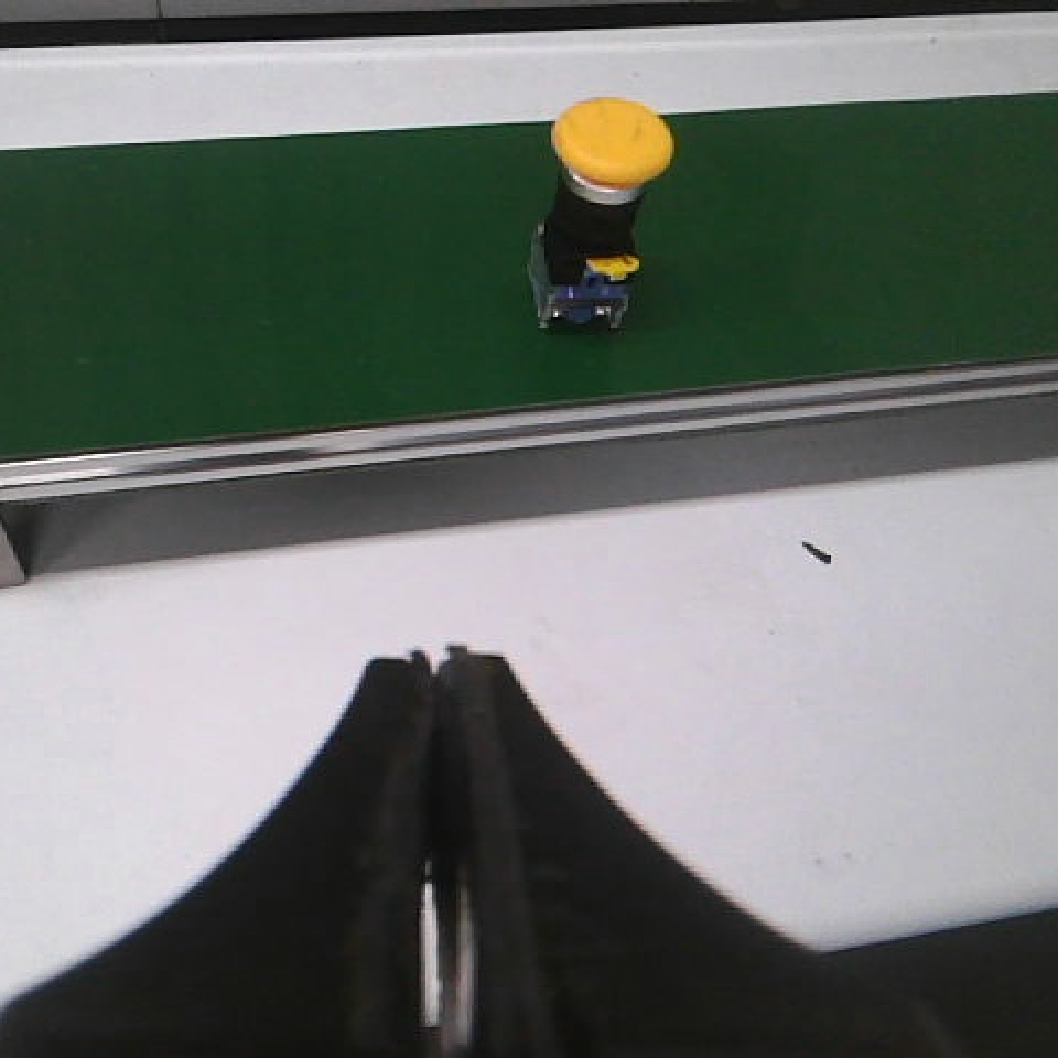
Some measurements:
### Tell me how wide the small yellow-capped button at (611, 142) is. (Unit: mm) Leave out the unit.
38

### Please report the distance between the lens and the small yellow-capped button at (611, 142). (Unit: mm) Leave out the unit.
339

